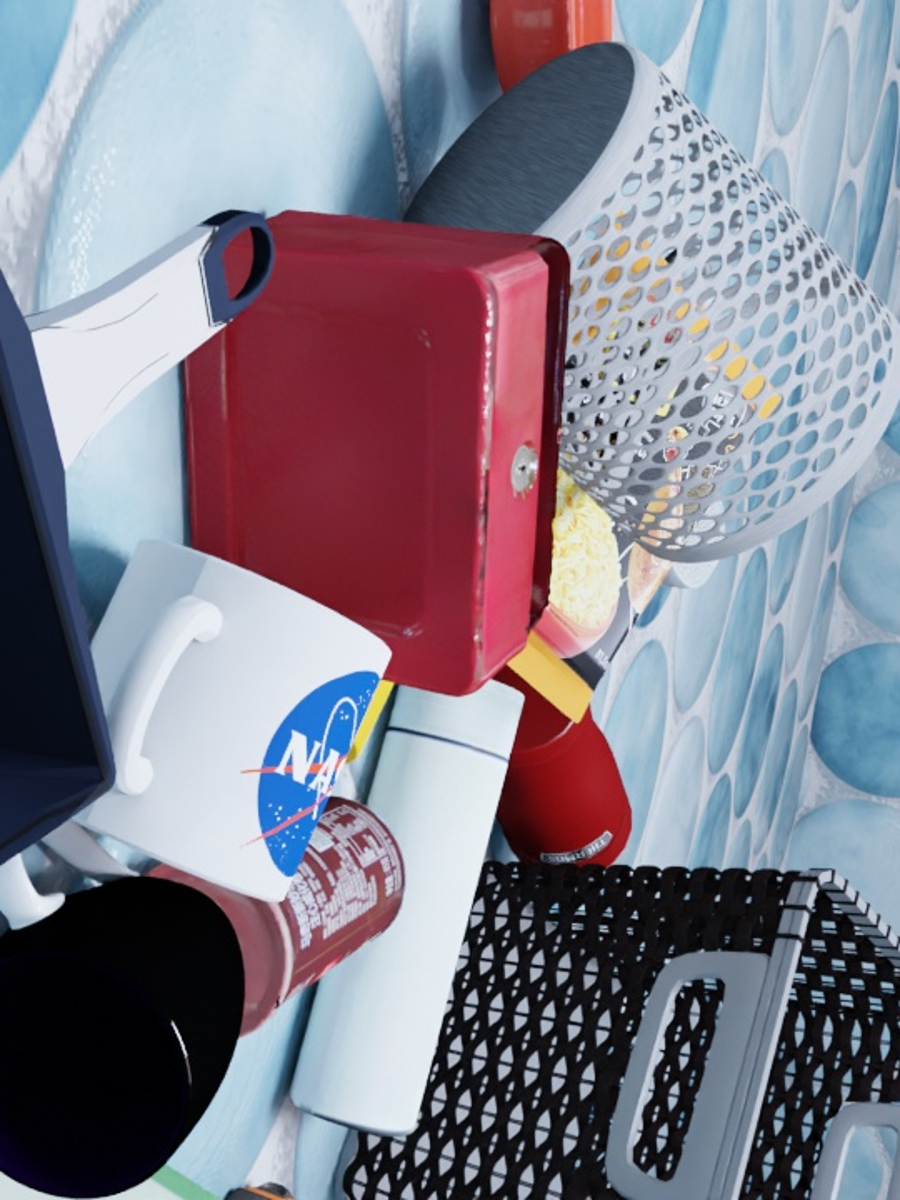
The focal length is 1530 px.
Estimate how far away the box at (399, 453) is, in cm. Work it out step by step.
Opposite edges: (393, 220), (396, 683)
Real size across the view ≈ 16.9 cm
Apparent size = √((396 - 393)² + (683 - 220)²) = 463 px
Depth = focal length × real size / apparent size = 1530 × 16.9 / 463 = 55.8 cm
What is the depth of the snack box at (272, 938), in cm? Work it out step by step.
Opposite edges: (357, 802), (239, 1034)
Real size across the view ≈ 10.6 cm
Apparent size = √((357 - 239)² + (1034 - 802)²) = 260 px
Depth = focal length × real size / apparent size = 1530 × 10.6 / 260 = 62.4 cm
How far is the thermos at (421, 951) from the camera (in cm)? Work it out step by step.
Opposite edges: (487, 683), (368, 1133)
Real size across the view ≈ 23.6 cm
Apparent size = √((487 - 368)² + (1133 - 683)²) = 465 px
Depth = focal length × real size / apparent size = 1530 × 23.6 / 465 = 77.7 cm
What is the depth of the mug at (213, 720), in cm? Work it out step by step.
Opposite edges: (273, 581), (151, 860)
Real size across the view ≈ 9.7 cm
Apparent size = √((273 - 151)² + (860 - 581)²) = 305 px
Depth = focal length × real size / apparent size = 1530 × 9.7 / 305 = 48.7 cm
